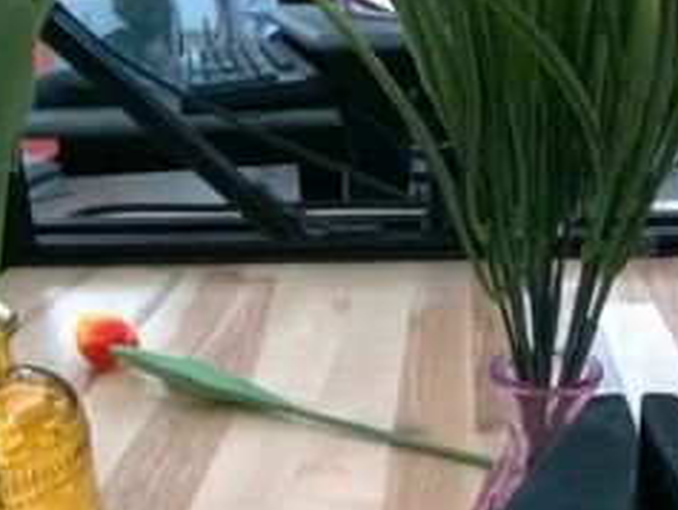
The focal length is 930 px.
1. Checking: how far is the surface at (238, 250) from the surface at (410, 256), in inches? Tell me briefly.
distance from the surface at (238, 250) to the surface at (410, 256) is roughly 5.6 inches
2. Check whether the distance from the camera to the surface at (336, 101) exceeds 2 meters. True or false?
false
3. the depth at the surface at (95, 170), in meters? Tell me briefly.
In camera coordinates, the surface at (95, 170) has a depth of 1.146 meters.
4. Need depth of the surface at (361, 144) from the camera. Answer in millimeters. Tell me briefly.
In this image, the depth of the surface at (361, 144) is roughly 1078 millimeters.
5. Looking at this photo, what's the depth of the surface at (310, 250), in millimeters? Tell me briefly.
Measured from the camera, the surface at (310, 250) is 796 millimeters away.
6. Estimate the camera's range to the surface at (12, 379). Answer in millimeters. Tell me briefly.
In this image, the depth of the surface at (12, 379) is roughly 339 millimeters.
